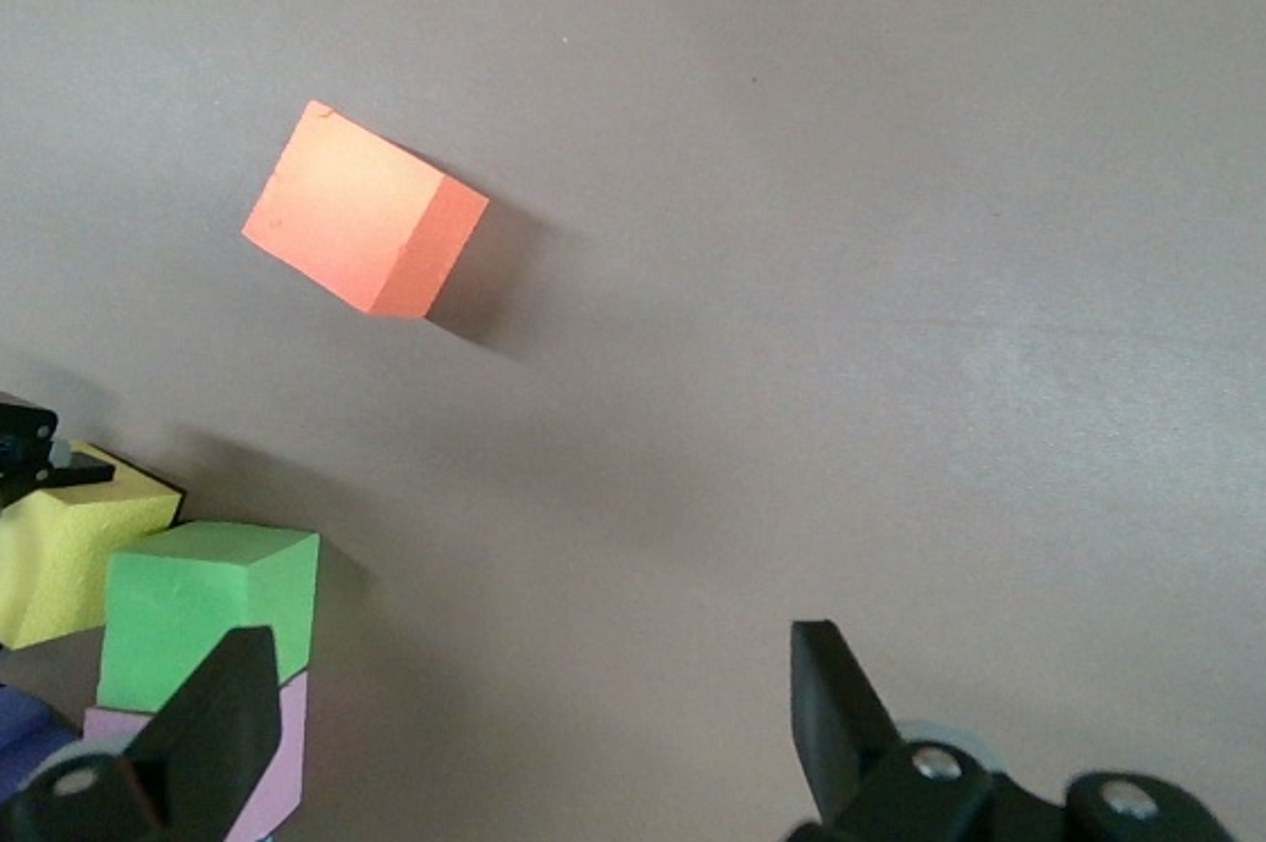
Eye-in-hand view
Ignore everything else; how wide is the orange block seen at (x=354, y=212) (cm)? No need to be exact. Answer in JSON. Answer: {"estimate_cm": 8}
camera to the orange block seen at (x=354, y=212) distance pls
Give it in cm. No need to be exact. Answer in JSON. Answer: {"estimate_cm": 32}
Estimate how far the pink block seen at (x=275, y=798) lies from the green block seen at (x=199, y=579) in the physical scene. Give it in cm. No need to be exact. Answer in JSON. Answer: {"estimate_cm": 10}
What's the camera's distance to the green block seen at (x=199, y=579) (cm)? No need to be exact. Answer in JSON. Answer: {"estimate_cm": 33}
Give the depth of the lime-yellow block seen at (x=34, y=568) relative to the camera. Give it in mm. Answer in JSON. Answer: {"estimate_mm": 319}
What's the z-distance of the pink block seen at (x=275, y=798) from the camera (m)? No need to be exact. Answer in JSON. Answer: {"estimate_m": 0.36}
